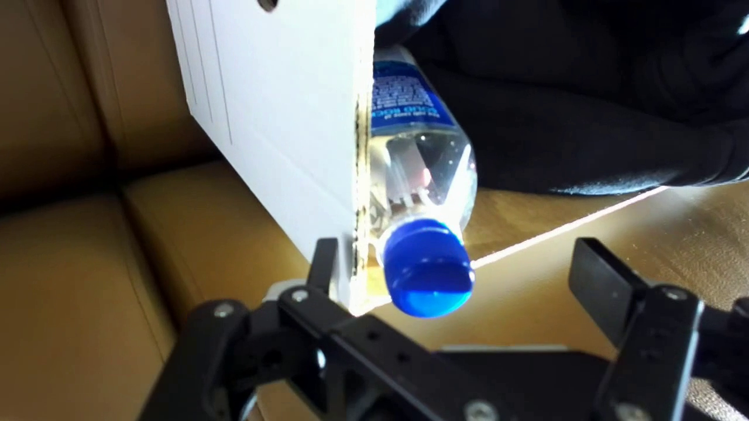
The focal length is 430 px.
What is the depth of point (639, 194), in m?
0.273
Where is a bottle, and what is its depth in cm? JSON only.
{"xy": [422, 159], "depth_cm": 17.7}
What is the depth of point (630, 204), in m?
0.321
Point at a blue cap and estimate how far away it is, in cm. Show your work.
Position in the image: (430, 276)
Endpoints: (411, 221), (442, 314)
Size in the image = sqrt((442 - 411)**2 + (314 - 221)**2) = 98 px
Physical size ~ 3.5 cm
Distance = focal length * physical size / size in the image = 430 * 3.5 / 98 = 15.4 cm
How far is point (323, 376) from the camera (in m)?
0.100
